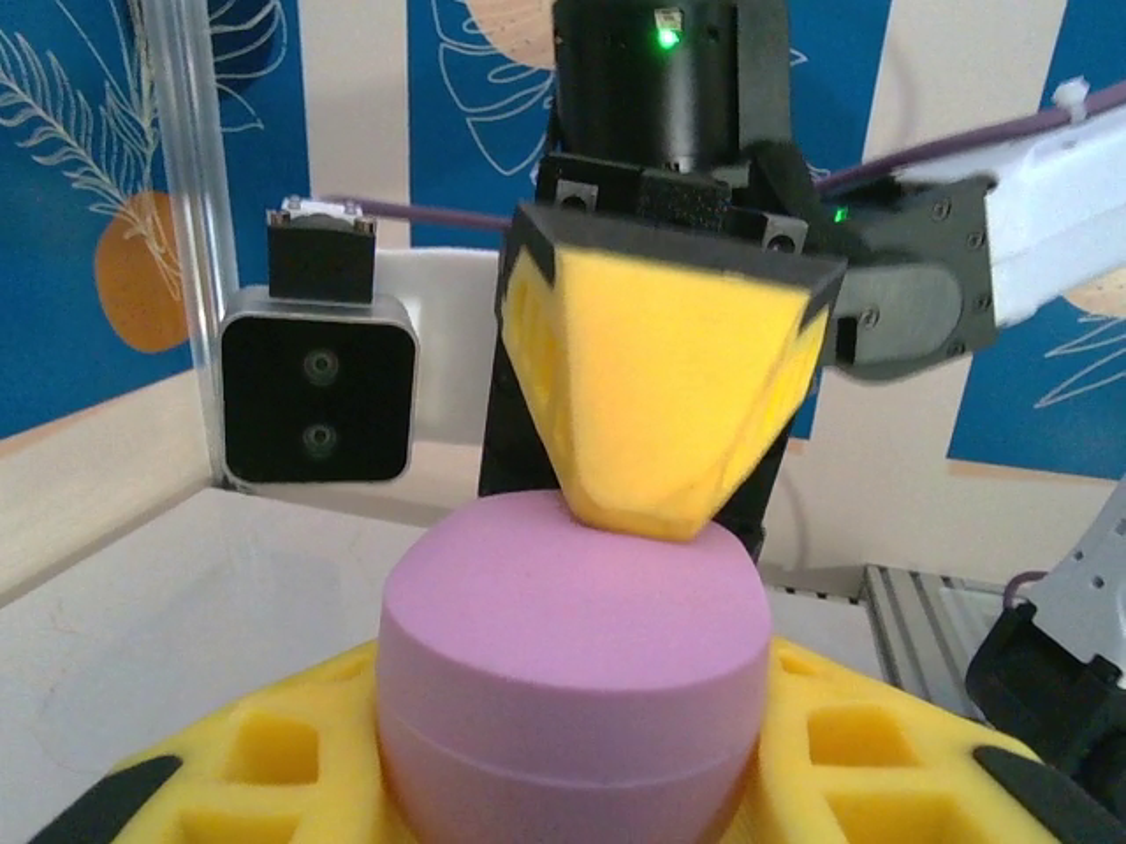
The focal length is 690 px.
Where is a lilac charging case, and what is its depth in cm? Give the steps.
Pixel: (572, 616)
Edge pixels: (377, 667), (766, 667)
Apparent size = 766 - 377 = 389 px
Real size: about 3.5 cm
Depth = focal length * real size / apparent size = 690 * 3.5 / 389 = 6.2 cm
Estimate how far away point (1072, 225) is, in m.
0.233
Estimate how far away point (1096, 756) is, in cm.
32.7
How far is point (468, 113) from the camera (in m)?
0.650
